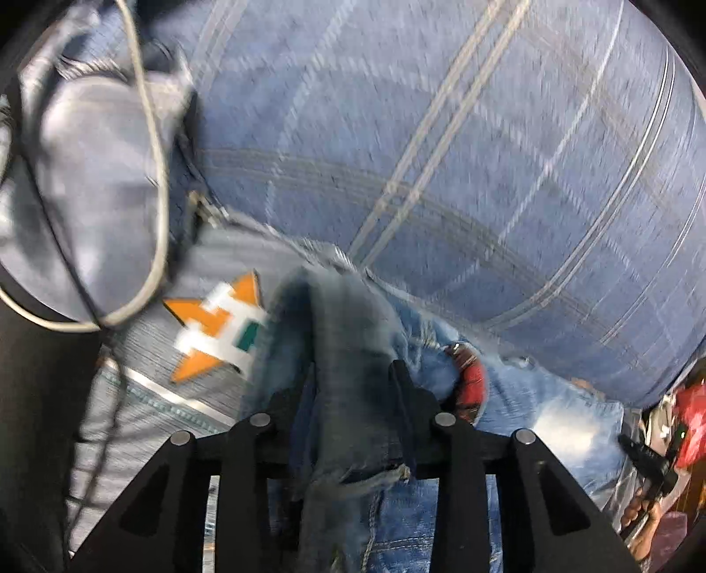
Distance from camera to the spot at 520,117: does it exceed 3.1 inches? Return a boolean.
true
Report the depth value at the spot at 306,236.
8.2 inches
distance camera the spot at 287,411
3.2 inches
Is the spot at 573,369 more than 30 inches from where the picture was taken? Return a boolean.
false
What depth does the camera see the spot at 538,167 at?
5.6 inches
